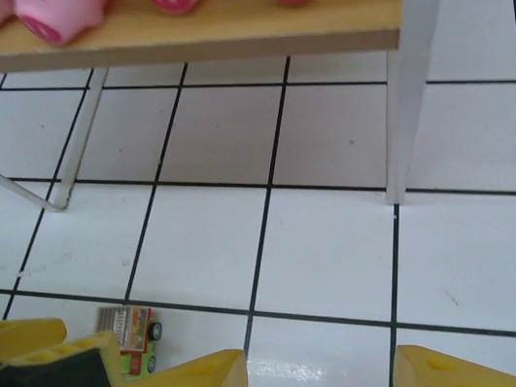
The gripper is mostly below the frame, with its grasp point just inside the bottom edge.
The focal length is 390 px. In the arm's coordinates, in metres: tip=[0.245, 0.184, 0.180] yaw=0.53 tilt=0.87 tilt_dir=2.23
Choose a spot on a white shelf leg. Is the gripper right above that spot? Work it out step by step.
White shelf leg: at (409, 62)
Going straight down, the gripper lands at: (356, 379)
Gap right in the image ≈ 0.035 m
Gap up in the image ≈ 0.113 m
Image right, in the arm's axes = (cos(yaw), sin(yaw)) = (cos(0.53), sin(0.53)) = (0.863, 0.506)
Image up, in the arm's axes = (-sin(yaw), cos(yaw)) = (-0.506, 0.863)
Move = gap right × image right + gap up × image up = 0.035 × (0.863, 0.506) + 0.113 × (-0.506, 0.863) = (-0.027, 0.115) m
Target = tip + move = (0.245, 0.184) + (-0.027, 0.115) = (0.218, 0.299) m
Length of the move = √((-0.027)² + 0.115²) = 0.118 m
Lined up (within 0.02 m)? 0.118 ≥ 0.02, so no
